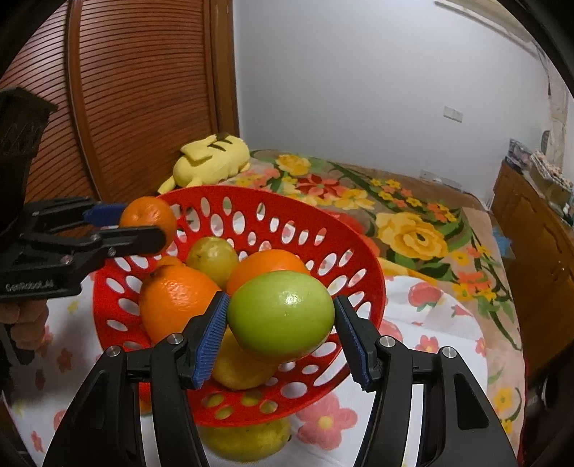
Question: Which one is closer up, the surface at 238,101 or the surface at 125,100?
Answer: The surface at 125,100

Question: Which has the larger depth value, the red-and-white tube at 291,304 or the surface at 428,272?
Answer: I don't see the red-and-white tube anywhere in the frame.

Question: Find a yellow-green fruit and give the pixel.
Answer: 213,257

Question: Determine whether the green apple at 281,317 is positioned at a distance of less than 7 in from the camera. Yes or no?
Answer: Yes

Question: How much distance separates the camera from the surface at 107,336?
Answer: 4.4 in

